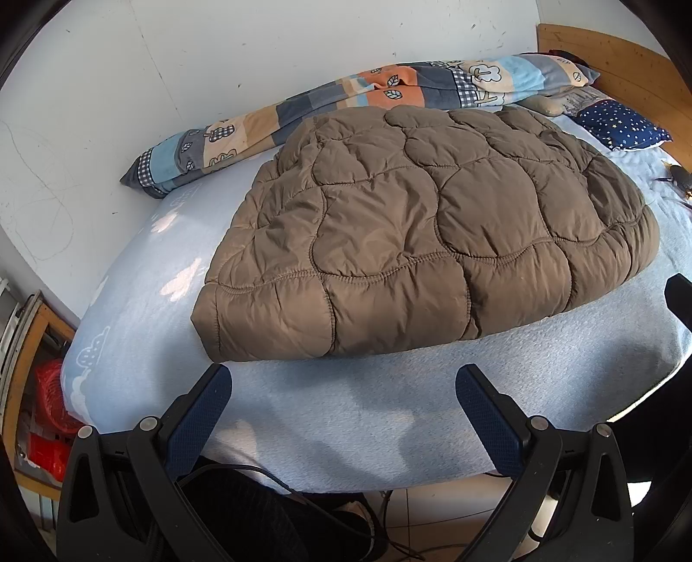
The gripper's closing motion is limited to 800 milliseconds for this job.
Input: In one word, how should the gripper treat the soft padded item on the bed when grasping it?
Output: Gently
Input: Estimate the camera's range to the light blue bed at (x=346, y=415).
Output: About 20.1 cm
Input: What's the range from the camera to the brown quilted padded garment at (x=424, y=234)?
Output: About 18.1 cm
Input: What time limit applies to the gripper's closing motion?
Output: 800 milliseconds
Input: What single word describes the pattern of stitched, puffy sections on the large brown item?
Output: Quilted
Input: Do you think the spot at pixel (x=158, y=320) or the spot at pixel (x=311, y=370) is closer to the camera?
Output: The spot at pixel (x=311, y=370)
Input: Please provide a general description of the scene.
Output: A bulky padded textile lies folded on a bed beside a pale wall, with a rolled patchwork-print cloth along the wall side and a small pillow near the wooden headboard. Two dark gripper fingers extend into the foreground, and cables and a tiled floor are visible below the bed. A wooden shelf unit holding red items stands at the left.
